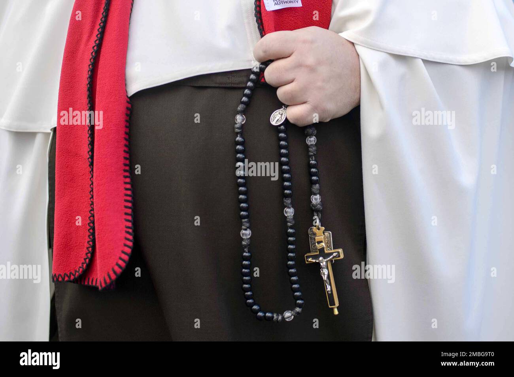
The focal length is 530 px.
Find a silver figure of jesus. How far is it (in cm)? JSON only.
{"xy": [324, 269], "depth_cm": 52.1}
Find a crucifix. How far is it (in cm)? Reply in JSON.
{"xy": [325, 261], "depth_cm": 52.0}
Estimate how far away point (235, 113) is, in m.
0.525
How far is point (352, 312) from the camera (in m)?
0.544
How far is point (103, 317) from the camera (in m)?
0.556
